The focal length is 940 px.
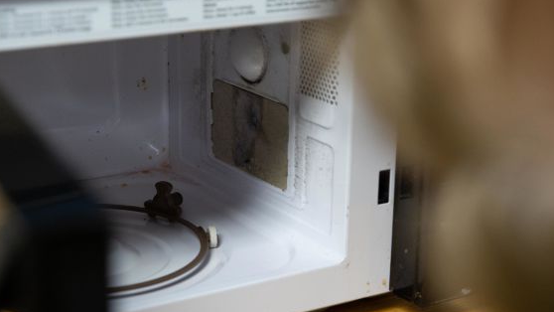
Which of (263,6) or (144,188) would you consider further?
(144,188)

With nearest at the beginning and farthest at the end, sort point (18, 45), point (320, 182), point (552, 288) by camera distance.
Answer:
point (552, 288)
point (18, 45)
point (320, 182)

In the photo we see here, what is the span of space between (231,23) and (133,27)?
3.5 inches

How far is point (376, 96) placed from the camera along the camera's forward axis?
311 mm

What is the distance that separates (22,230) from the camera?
342 mm

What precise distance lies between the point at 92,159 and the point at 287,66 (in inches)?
14.1

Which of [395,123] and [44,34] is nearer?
[395,123]

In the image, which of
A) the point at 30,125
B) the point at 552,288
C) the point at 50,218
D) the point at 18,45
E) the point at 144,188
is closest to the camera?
the point at 552,288

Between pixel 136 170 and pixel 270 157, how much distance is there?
0.86 feet

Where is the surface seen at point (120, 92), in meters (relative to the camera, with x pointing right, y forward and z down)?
(-0.21, 1.24, -0.08)

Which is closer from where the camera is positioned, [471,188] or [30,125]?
[471,188]

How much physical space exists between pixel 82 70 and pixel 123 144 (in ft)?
0.37

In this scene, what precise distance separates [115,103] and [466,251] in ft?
3.26

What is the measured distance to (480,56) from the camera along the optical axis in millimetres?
262

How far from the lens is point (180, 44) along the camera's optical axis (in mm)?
1187

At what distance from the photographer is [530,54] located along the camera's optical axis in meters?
0.25

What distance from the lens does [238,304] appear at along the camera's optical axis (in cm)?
90

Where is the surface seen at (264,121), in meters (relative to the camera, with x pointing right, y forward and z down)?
(-0.01, 1.06, -0.04)

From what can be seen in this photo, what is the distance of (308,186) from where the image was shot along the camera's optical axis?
3.29 feet

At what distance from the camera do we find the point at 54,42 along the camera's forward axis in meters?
0.70

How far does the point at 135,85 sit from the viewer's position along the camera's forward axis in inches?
48.8

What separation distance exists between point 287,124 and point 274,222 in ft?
0.37

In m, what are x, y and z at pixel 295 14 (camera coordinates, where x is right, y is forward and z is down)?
(0.02, 0.82, -0.12)
